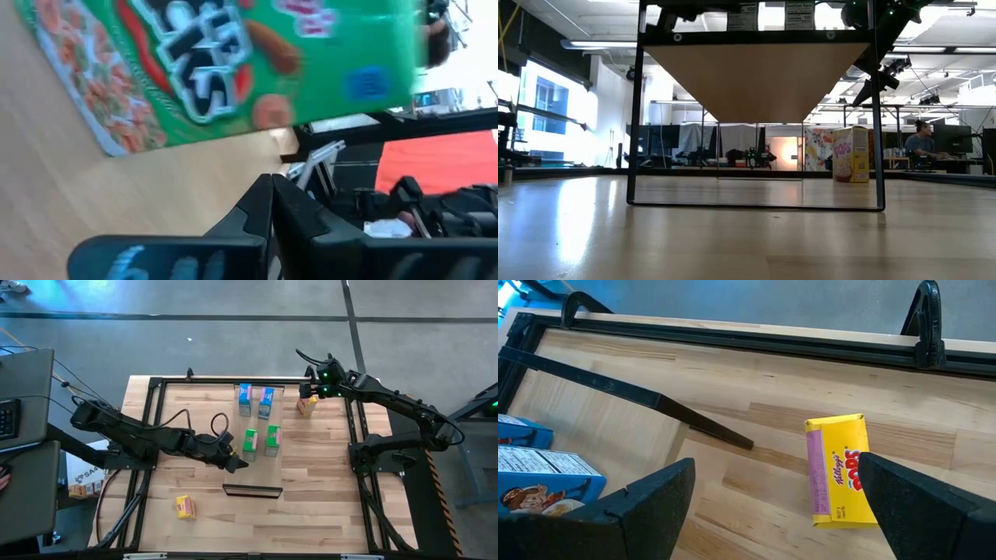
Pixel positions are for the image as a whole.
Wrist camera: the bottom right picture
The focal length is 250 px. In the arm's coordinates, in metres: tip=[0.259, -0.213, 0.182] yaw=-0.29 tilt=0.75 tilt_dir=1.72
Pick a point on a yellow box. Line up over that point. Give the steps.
Yellow box: at (839, 471)
Where the gripper would land: (805, 477)
Offset right in the picture ≈ 0.023 m
Offset up in the picture ≈ 0.003 m
Picture right, in the arm's axes = (cos(yaw), sin(yaw)) = (cos(-0.29), sin(-0.29)) = (0.958, -0.286)
Picture up, in the arm's axes = (-sin(yaw), cos(yaw)) = (0.286, 0.958)
Move = offset right * picture right + offset up * picture up = 0.023 * (0.958, -0.286) + 0.003 * (0.286, 0.958) = (0.023, -0.004) m
Target = tip + move = (0.259, -0.213) + (0.023, -0.004) = (0.282, -0.217) m
Distance to move = sqrt(0.023^2 + (-0.004)^2) = 0.023 m
Lined up to begin with (within 0.02 m)? 0.023 >= 0.02, so no
